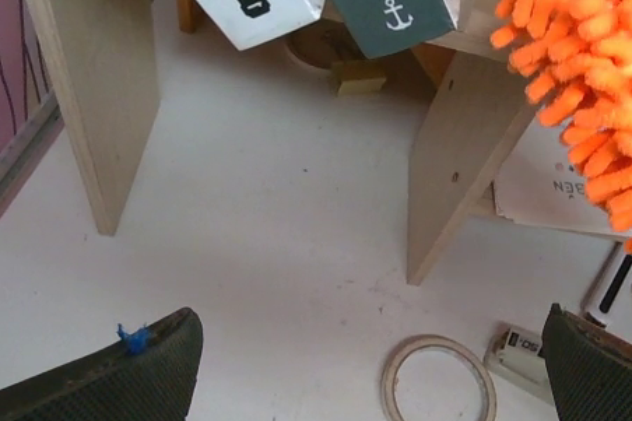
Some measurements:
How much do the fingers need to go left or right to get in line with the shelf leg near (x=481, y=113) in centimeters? Right 7.2 cm.
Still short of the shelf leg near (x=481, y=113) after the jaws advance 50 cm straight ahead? No.
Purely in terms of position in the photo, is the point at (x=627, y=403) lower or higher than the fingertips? Lower.
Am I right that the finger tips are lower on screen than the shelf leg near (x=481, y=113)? Yes.
